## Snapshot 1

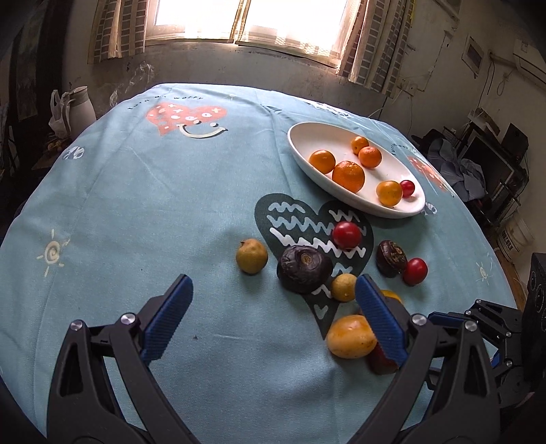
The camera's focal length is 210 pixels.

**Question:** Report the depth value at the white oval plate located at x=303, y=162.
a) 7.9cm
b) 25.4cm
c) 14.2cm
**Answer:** b

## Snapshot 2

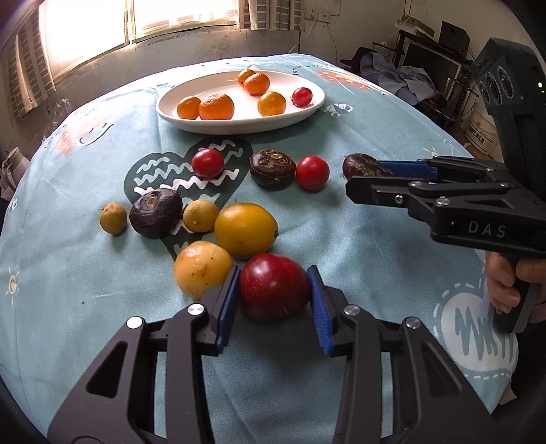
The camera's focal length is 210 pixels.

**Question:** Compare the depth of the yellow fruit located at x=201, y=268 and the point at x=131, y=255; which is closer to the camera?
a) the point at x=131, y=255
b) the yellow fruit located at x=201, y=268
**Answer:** b

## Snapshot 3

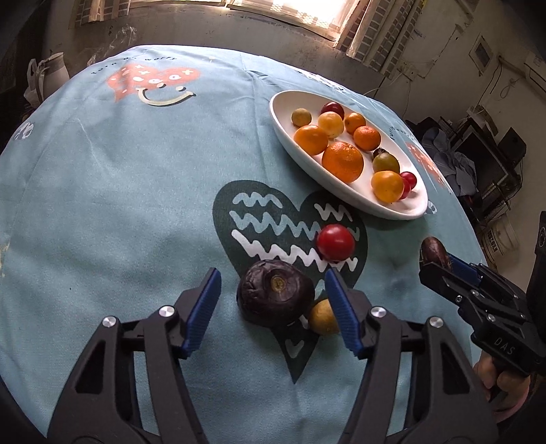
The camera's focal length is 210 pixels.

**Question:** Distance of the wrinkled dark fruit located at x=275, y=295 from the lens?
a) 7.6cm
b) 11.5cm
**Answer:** b

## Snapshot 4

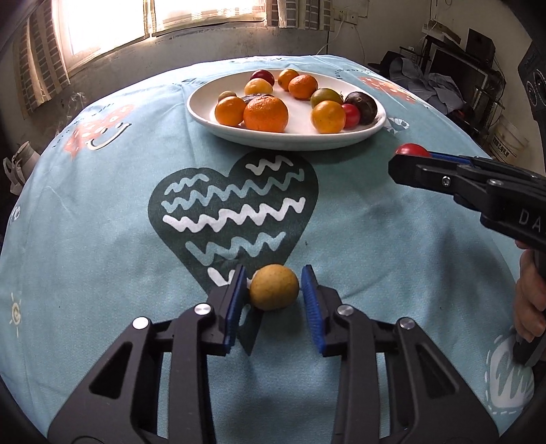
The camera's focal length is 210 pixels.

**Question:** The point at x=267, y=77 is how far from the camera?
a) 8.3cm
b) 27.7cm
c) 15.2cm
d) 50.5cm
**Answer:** b

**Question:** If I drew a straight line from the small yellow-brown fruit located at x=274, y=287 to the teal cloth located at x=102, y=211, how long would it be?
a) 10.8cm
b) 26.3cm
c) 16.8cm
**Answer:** c

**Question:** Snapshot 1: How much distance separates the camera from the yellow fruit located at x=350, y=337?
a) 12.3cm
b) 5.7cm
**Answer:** a

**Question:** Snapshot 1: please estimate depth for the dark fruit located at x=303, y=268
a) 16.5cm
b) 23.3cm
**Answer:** a

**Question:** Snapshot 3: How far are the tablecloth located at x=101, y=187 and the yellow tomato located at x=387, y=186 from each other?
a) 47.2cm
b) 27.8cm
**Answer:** b

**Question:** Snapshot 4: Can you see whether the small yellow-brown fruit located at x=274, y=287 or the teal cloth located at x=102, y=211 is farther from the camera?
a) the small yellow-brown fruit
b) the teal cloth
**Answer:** b

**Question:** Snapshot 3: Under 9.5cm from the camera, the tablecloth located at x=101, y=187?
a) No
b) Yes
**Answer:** a

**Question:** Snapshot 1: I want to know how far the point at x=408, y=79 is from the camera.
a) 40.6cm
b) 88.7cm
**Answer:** b

